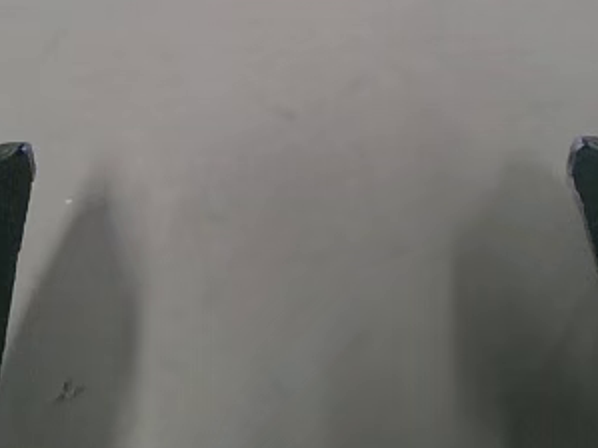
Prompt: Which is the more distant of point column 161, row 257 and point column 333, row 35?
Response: point column 333, row 35

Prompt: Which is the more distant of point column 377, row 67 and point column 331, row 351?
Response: point column 377, row 67

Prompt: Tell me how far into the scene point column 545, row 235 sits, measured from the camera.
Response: 4.3 inches

